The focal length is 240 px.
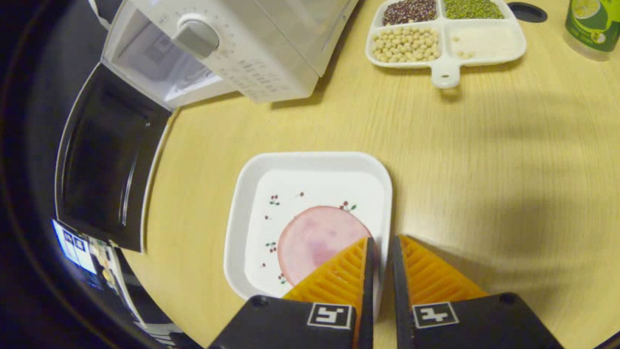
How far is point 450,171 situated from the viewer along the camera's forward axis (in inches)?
5.88

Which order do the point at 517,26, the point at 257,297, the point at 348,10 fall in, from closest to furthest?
the point at 257,297 < the point at 517,26 < the point at 348,10

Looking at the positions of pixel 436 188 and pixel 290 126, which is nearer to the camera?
pixel 436 188

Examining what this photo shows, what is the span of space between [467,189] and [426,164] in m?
0.04

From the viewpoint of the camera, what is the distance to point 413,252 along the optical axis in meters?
0.11

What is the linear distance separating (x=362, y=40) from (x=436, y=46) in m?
0.10

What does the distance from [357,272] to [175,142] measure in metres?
0.45

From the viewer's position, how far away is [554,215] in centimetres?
9.3

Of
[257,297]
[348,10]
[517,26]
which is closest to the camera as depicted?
[257,297]

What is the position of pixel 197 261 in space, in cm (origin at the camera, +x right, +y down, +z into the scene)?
(-15.9, 13.3, 27.4)

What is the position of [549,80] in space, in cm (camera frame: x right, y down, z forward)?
(20.1, -9.0, 10.6)

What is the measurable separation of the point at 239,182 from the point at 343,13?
0.812ft

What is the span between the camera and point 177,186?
359 millimetres

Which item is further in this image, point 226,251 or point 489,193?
point 226,251

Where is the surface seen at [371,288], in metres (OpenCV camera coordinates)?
(0.023, 0.059, 0.091)

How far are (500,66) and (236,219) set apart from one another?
0.970 ft

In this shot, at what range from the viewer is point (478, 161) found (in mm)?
139

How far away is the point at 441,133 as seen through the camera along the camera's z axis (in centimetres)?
16.0

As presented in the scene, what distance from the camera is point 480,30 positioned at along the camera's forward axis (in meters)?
0.14

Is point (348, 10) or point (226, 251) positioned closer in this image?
point (226, 251)

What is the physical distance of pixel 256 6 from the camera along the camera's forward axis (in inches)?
5.34

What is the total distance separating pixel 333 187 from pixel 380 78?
13.0 cm

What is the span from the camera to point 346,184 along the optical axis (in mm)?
180
